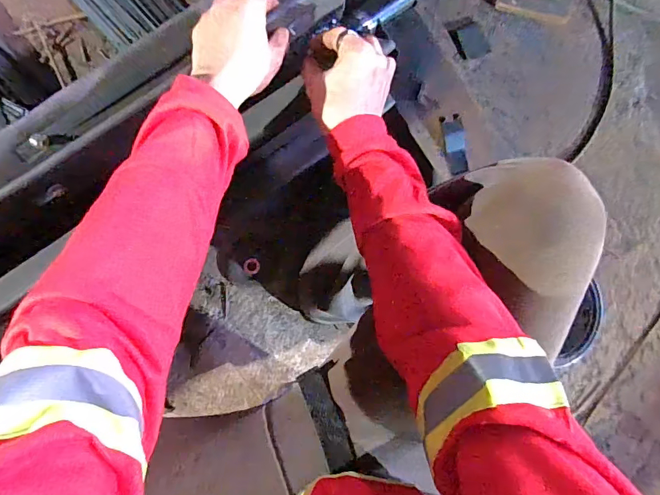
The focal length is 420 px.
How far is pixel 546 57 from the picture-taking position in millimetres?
814

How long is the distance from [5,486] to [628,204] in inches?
39.42

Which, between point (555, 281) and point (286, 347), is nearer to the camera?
point (555, 281)

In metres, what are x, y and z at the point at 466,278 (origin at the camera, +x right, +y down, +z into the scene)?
(0.108, 0.024, 0.334)

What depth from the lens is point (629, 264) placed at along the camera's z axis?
2.724ft

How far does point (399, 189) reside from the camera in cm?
35.7

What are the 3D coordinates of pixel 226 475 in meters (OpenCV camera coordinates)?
(-0.089, 0.195, 0.362)

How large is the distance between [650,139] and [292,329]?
79.2cm

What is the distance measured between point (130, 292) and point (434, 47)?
487mm

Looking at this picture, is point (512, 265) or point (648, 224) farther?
point (648, 224)

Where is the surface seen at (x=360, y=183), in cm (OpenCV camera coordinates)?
(2.6, -5.5, 36.7)

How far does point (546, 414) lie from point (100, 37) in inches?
33.24

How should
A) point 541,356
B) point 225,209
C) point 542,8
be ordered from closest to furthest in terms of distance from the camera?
point 541,356, point 225,209, point 542,8

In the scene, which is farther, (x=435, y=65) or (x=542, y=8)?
(x=542, y=8)

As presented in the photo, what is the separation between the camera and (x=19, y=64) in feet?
2.328

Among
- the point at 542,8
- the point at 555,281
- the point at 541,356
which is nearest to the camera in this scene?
the point at 541,356

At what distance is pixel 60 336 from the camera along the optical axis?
22.9 cm

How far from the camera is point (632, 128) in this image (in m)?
0.827

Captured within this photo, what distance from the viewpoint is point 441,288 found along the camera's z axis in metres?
0.324

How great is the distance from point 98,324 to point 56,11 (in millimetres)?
722

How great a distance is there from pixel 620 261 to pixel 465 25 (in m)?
0.546

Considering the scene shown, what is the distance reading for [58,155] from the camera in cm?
40.5

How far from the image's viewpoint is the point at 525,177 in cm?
35.8
